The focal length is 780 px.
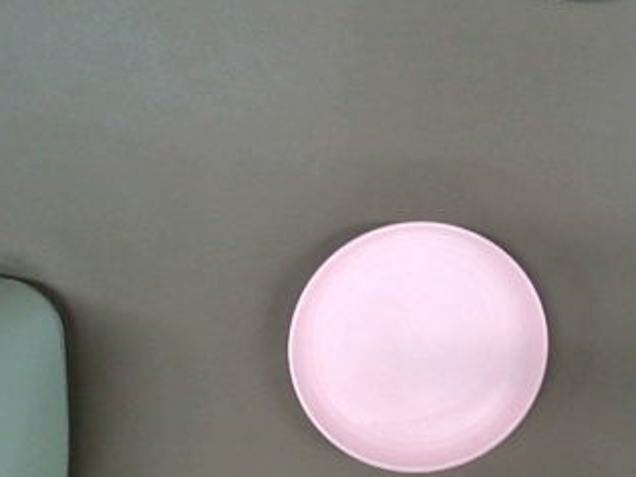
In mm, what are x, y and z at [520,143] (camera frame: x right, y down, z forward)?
(155, -73, 589)

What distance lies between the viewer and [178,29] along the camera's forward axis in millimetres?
596

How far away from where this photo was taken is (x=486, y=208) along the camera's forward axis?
0.598 meters

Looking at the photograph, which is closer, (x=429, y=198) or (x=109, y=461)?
(x=429, y=198)

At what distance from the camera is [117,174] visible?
2.008 ft

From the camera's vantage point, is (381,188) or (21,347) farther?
(381,188)

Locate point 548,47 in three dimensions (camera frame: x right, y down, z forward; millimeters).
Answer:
(173, -144, 579)

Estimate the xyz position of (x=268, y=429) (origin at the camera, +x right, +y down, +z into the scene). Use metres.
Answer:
(-0.039, 0.154, 0.631)

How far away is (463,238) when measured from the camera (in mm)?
590

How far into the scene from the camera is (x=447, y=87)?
0.588m

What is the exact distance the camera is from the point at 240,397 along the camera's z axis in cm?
62.9

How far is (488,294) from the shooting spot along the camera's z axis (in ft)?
1.958

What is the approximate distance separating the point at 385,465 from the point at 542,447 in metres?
0.133

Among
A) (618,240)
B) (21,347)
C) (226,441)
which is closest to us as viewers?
(21,347)

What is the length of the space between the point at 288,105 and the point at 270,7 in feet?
0.232

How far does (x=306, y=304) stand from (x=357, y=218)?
77 mm

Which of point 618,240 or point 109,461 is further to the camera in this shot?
point 109,461

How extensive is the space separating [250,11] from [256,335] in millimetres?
242

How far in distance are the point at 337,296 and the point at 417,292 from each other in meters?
0.062

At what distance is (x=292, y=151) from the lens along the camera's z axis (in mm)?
602

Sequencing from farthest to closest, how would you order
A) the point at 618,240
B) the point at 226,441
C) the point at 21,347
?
the point at 226,441, the point at 618,240, the point at 21,347

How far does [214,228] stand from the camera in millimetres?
613

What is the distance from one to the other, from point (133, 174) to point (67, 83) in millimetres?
78
